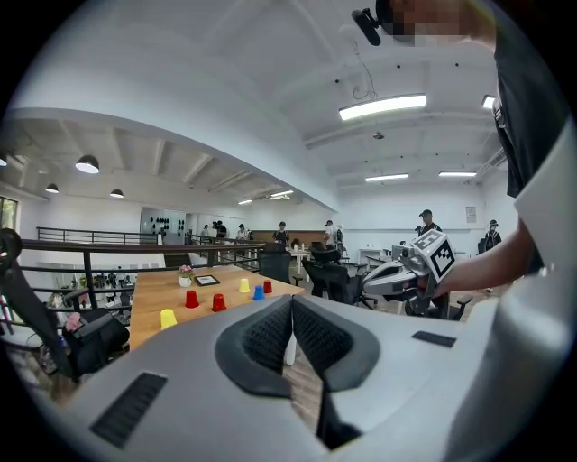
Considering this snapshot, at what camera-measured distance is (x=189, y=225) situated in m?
4.955

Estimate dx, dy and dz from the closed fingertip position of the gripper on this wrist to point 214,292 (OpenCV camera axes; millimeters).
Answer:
(-484, 347, 644)

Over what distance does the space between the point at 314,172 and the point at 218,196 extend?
15.074 ft

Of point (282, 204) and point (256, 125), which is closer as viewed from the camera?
point (256, 125)

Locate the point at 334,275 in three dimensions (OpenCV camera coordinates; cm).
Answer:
(44.7, 45.8, 127.9)

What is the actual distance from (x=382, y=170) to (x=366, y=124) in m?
2.245

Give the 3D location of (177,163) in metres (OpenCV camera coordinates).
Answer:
(-3.946, -2.332, 3.710)

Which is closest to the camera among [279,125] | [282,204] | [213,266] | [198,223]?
[213,266]

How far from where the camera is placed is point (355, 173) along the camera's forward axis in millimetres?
4024

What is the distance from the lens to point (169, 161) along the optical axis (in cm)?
351.5

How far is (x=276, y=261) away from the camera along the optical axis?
1.938 meters

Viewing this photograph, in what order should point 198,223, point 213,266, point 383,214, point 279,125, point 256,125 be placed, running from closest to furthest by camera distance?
point 213,266
point 256,125
point 279,125
point 383,214
point 198,223

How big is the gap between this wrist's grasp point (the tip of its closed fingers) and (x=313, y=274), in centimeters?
145.1

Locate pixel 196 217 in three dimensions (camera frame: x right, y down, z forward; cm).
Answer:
(-390.8, -50.0, 505.4)

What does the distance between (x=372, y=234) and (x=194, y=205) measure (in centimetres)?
736.3

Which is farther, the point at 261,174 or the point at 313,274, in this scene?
the point at 261,174

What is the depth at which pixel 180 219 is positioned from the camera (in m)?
5.069

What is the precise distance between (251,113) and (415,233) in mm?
5687

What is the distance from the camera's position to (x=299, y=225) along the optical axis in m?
5.777

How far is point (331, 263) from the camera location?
49.90 inches

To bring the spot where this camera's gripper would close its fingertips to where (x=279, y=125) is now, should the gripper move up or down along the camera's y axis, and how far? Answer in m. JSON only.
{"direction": "up", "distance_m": 2.166}

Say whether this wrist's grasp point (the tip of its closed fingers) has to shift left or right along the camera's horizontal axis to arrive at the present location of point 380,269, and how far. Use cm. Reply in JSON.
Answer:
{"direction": "right", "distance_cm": 20.4}

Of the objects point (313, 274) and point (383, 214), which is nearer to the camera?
point (313, 274)

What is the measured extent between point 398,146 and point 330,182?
2342 mm

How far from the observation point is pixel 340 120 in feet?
7.489

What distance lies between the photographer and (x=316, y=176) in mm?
3582

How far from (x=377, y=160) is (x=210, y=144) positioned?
4.243 m
